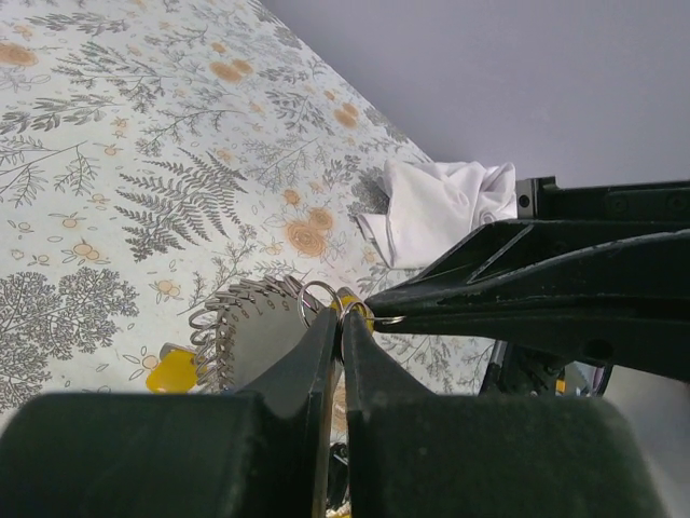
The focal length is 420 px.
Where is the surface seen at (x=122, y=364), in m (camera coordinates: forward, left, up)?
(0.259, 0.140, -0.062)

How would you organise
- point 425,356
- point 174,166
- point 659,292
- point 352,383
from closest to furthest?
point 352,383
point 659,292
point 174,166
point 425,356

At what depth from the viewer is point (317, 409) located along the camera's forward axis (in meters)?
0.069

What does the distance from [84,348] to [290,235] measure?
20.4cm

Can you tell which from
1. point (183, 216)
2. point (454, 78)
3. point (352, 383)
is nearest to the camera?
point (352, 383)

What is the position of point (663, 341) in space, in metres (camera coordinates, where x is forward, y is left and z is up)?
(0.129, -0.099, -0.024)

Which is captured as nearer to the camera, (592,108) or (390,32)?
(592,108)

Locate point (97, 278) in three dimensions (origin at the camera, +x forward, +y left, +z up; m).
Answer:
(0.283, 0.170, -0.010)

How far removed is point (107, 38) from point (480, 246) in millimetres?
465

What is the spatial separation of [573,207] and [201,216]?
0.955 feet

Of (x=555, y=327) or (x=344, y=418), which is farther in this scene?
(x=344, y=418)

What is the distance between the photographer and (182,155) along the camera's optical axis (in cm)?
39.5

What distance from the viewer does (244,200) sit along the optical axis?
404 millimetres

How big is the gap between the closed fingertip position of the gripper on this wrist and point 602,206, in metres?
0.112

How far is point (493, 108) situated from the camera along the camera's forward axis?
2.226 ft

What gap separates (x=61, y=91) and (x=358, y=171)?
326 millimetres

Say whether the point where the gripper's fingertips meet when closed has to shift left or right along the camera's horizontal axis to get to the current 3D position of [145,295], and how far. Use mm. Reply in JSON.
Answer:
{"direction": "left", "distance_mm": 139}

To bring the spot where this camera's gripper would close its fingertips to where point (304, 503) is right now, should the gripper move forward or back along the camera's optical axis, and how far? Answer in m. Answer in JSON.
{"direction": "back", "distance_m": 0.082}

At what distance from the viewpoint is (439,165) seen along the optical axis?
606 millimetres

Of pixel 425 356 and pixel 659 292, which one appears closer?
pixel 659 292

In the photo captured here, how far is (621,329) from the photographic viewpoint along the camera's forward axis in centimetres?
13.5

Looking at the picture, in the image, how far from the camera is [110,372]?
0.253 m

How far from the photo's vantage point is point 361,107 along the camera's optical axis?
67.8 centimetres

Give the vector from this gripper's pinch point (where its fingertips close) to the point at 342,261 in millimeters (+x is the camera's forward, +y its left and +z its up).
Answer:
(278, 2, 21)

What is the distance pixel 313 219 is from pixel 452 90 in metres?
0.408

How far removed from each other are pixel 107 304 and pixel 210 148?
0.683 ft

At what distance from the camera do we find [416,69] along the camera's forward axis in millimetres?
703
